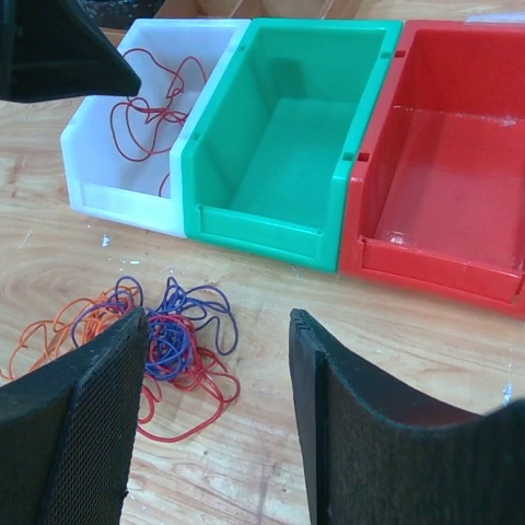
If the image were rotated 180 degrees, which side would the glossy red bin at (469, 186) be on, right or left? Left.
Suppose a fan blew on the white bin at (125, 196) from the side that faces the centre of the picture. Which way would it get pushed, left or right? Left.
